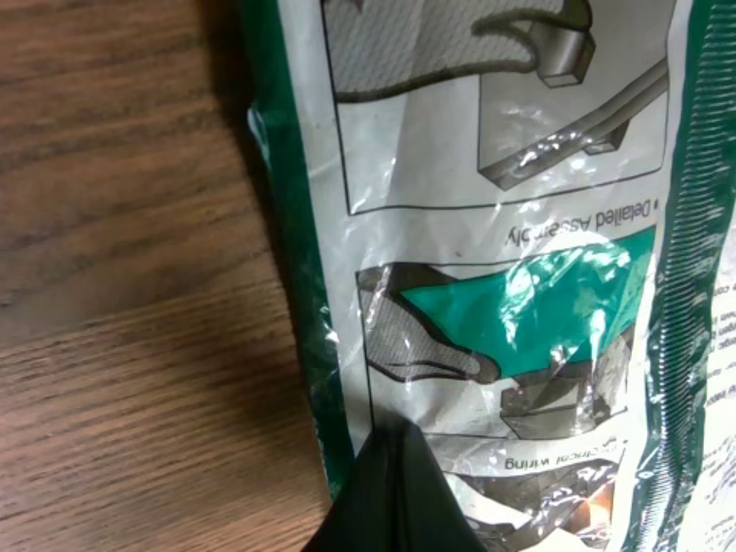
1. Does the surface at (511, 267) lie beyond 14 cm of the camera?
no
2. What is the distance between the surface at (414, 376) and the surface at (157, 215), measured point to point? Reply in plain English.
Just about 4.9 cm.
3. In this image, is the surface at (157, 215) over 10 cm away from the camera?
no
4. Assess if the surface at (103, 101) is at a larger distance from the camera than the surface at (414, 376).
no
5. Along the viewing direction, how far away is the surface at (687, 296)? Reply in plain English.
Approximately 10.2 cm.
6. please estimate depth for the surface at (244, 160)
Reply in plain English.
7.5 cm.
